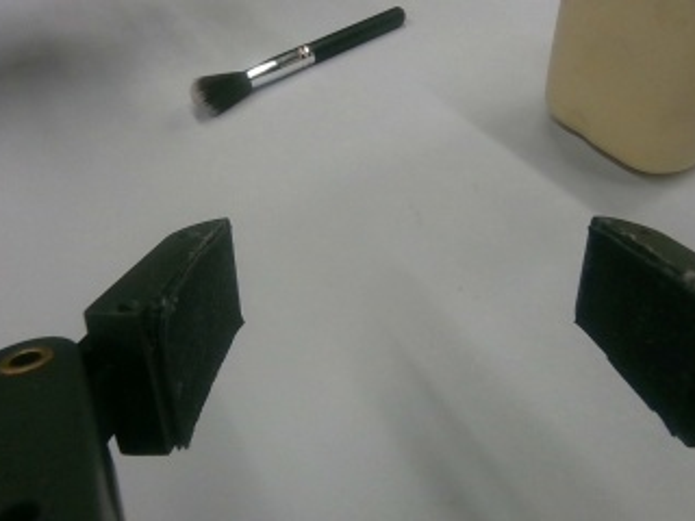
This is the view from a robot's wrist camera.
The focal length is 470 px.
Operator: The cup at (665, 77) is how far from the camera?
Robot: 17.2 cm
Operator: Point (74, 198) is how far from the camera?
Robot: 26.6 cm
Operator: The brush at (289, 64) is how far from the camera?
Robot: 30.5 cm
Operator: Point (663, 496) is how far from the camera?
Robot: 13.5 cm
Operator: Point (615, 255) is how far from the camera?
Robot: 8.6 cm
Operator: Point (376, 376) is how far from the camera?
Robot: 17.5 cm
